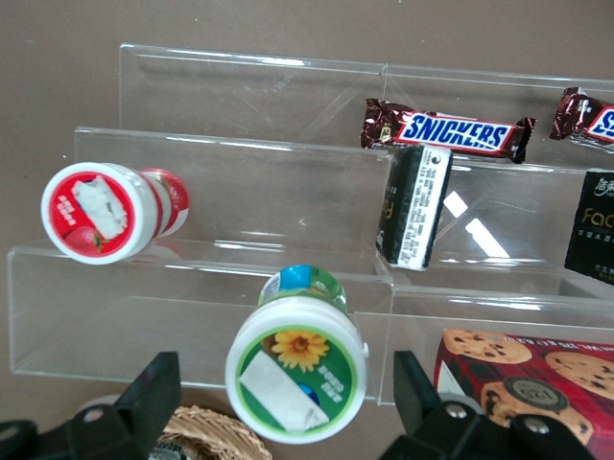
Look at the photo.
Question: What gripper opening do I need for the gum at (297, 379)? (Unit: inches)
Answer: Roughly 2.1 inches.

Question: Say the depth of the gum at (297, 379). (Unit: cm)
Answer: Roughly 13.8 centimetres.

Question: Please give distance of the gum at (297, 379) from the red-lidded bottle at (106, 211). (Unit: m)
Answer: Roughly 0.133 metres.

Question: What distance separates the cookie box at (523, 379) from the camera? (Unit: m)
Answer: Roughly 0.171 metres.

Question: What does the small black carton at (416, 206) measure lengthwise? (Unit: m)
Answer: Roughly 0.074 metres.

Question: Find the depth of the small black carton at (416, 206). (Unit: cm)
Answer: Roughly 22.0 centimetres.

